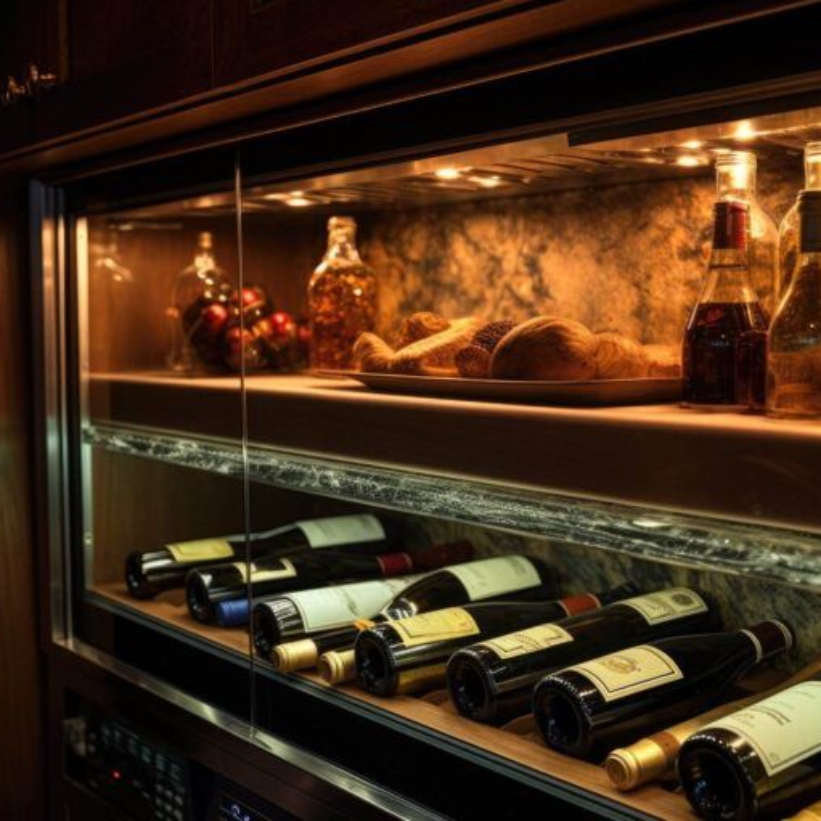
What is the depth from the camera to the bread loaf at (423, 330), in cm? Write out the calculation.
Edges: (396, 342), (450, 321)
Actual size parallel to the image plane ~ 6.6 cm
Size in pixels = sqrt((450 - 396)**2 + (342 - 321)**2) = 58 px
Focal length ~ 1110 px
Distance = focal length * actual size / size in pixels = 1110 * 6.6 / 58 = 126.3 cm
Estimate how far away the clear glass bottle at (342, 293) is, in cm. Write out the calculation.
Edges: (342, 216), (342, 369)
Actual size parallel to the image plane ~ 18.8 cm
Size in pixels = 369 - 216 = 153 px
Distance = focal length * actual size / size in pixels = 1110 * 18.8 / 153 = 136.4 cm
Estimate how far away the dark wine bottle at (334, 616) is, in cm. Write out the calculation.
Edges: (252, 636), (420, 575)
Actual size parallel to the image plane ~ 20.3 cm
Size in pixels = sqrt((420 - 252)**2 + (636 - 575)**2) = 179 px
Distance = focal length * actual size / size in pixels = 1110 * 20.3 / 179 = 125.9 cm
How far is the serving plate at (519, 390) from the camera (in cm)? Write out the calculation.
Edges: (319, 376), (680, 386)
Actual size parallel to the image plane ~ 31.4 cm
Size in pixels = sqrt((680 - 319)**2 + (386 - 376)**2) = 361 px
Distance = focal length * actual size / size in pixels = 1110 * 31.4 / 361 = 96.5 cm
